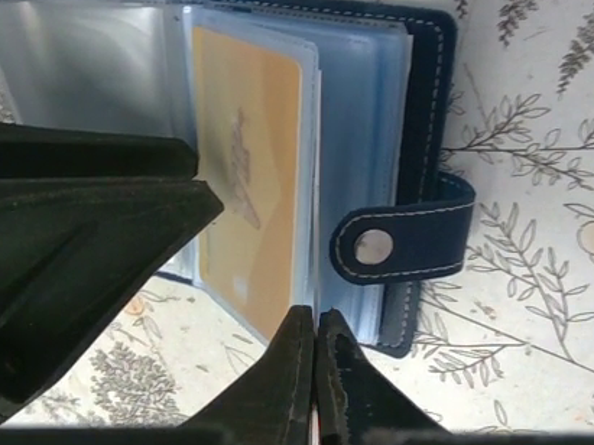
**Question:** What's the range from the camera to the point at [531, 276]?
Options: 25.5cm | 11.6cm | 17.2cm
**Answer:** 17.2cm

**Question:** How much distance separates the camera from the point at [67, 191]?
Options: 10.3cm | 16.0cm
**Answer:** 16.0cm

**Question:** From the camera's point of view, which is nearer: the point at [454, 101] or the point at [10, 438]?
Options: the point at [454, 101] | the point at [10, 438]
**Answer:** the point at [10, 438]

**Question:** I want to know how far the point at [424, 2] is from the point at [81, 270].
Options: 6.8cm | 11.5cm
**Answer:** 11.5cm

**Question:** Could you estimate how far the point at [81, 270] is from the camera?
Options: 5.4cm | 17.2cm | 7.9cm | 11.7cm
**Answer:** 17.2cm

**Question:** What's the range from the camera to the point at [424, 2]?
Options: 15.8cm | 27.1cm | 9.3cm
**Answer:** 15.8cm

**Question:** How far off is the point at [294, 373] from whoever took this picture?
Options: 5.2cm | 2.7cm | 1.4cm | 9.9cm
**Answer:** 9.9cm

